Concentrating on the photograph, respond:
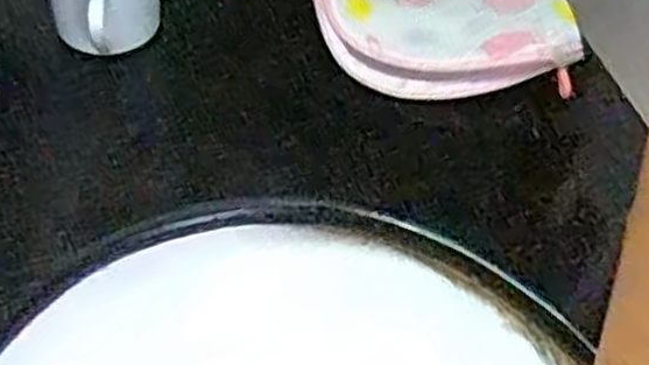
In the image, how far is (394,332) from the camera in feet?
2.86

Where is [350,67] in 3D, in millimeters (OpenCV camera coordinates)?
(16, -75, 560)

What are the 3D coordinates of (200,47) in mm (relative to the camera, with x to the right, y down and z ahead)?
(-88, -96, 604)

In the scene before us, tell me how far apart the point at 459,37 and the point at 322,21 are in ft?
0.31

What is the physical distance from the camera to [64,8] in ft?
1.83

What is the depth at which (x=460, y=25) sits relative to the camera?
0.60 metres

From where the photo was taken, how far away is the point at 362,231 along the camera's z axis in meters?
0.51

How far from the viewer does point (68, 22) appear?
0.57 m

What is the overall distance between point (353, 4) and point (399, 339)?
1.325 ft

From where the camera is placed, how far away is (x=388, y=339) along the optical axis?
2.861 ft

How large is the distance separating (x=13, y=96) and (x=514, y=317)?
34.0cm

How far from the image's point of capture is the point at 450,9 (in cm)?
61.0

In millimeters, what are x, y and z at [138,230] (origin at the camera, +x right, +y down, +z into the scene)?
(-108, 28, 491)

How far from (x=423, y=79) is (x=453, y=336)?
0.39 m

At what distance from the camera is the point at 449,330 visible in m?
0.88

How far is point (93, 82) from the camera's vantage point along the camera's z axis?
580mm
